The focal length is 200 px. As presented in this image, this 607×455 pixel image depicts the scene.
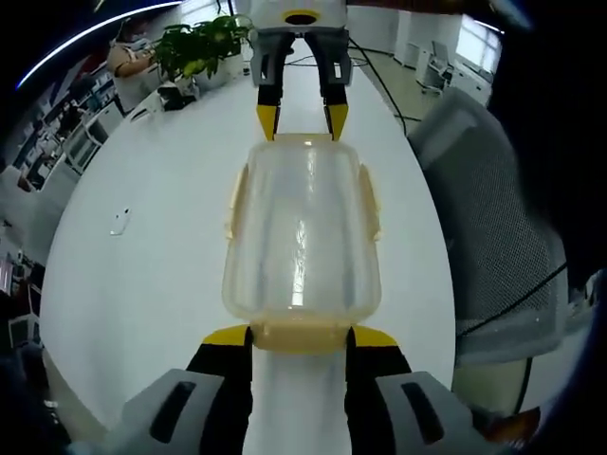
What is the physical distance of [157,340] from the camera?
199 mm

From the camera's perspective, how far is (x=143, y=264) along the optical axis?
0.25 meters

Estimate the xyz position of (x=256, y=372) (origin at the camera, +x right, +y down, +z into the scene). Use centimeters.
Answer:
(-5.0, 15.7, 18.7)

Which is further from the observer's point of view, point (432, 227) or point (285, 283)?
point (432, 227)

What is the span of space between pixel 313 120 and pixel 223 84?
1.541ft

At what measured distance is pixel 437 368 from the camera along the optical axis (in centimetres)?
16.9

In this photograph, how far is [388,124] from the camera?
37.7 centimetres

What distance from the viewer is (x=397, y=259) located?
0.24 meters

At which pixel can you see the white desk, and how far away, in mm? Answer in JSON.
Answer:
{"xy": [142, 256], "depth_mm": 258}

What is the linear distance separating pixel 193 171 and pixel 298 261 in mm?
299

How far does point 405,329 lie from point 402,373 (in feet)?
0.59

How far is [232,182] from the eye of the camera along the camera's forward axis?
12.19 inches

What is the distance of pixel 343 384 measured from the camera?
176mm

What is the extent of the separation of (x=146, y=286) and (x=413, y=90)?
3.55 m

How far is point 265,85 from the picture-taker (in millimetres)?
155

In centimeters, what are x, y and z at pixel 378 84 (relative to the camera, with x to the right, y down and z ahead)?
(112.0, -213.3, 210.7)

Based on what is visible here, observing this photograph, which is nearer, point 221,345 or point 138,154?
point 221,345

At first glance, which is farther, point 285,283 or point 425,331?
point 425,331
